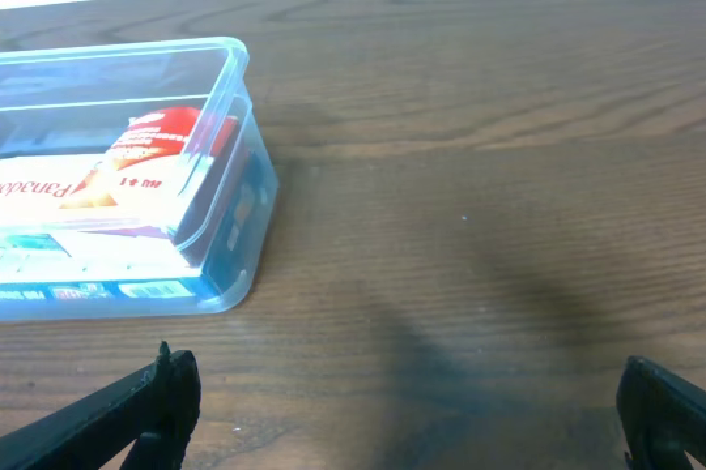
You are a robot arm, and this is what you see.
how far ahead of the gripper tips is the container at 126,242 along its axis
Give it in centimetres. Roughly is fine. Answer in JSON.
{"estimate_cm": 11}
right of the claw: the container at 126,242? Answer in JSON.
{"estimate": false}
